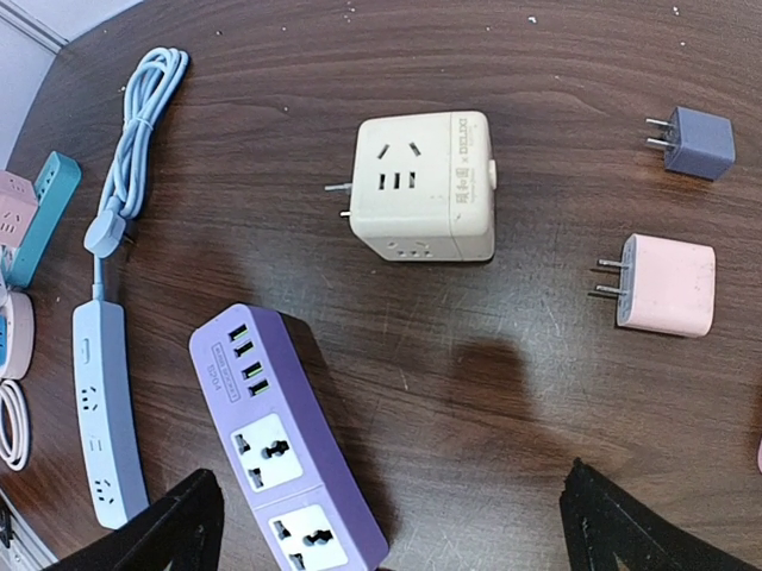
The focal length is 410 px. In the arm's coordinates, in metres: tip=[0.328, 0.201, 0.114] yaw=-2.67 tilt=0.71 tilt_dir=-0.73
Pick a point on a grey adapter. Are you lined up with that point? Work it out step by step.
Grey adapter: pixel (697, 143)
Where the gripper would land if lowered straight down: (455, 439)
Gap right in the picture ≈ 0.138 m
Gap up in the picture ≈ 0.133 m
Picture right, in the arm's axes = (cos(yaw), sin(yaw)) = (cos(-2.67), sin(-2.67)) = (-0.891, -0.454)
Picture up, in the arm's axes = (-sin(yaw), cos(yaw)) = (0.454, -0.891)
Move = gap right × picture right + gap up × picture up = 0.138 × (-0.891, -0.454) + 0.133 × (0.454, -0.891) = (-0.063, -0.181) m
New position = tip + move = (0.328, 0.201) + (-0.063, -0.181) = (0.265, 0.020) m
Distance to move = √((-0.063)² + (-0.181)²) = 0.192 m
Lined up (within 0.02 m)? 0.192 ≥ 0.02, so no
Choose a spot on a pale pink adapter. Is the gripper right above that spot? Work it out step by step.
Pale pink adapter: pixel (664, 292)
Where the gripper would land if lowered straight down: (455, 439)
Gap right in the picture ≈ 0.102 m
Gap up in the picture ≈ 0.060 m
Picture right, in the arm's axes = (cos(yaw), sin(yaw)) = (cos(-2.67), sin(-2.67)) = (-0.891, -0.454)
Picture up, in the arm's axes = (-sin(yaw), cos(yaw)) = (0.454, -0.891)
Move = gap right × picture right + gap up × picture up = 0.102 × (-0.891, -0.454) + 0.060 × (0.454, -0.891) = (-0.064, -0.100) m
New position = tip + move = (0.328, 0.201) + (-0.064, -0.100) = (0.264, 0.101) m
Distance to move = √((-0.064)² + (-0.100)²) = 0.119 m
Lined up (within 0.02 m)? 0.119 ≥ 0.02, so no
